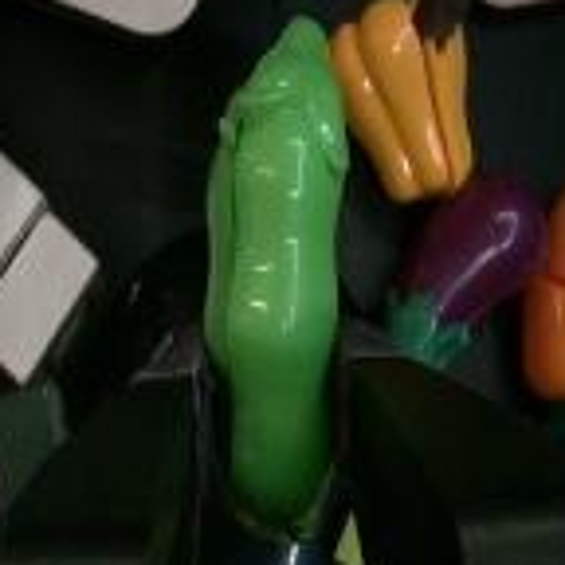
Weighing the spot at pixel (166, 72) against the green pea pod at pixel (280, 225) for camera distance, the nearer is the green pea pod at pixel (280, 225).
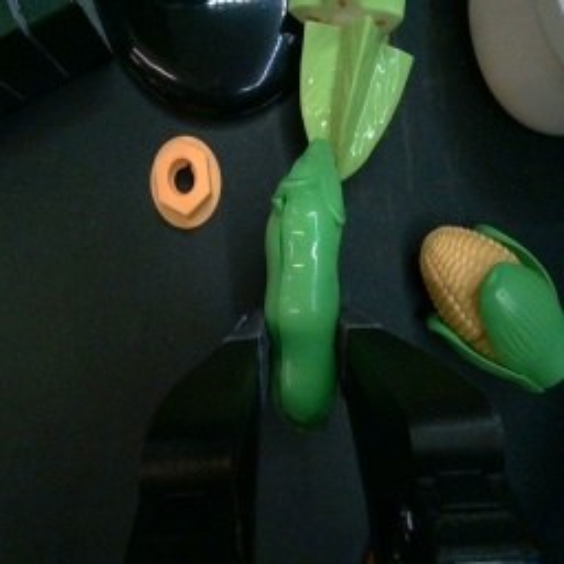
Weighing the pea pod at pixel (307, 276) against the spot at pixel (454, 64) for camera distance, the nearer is the pea pod at pixel (307, 276).
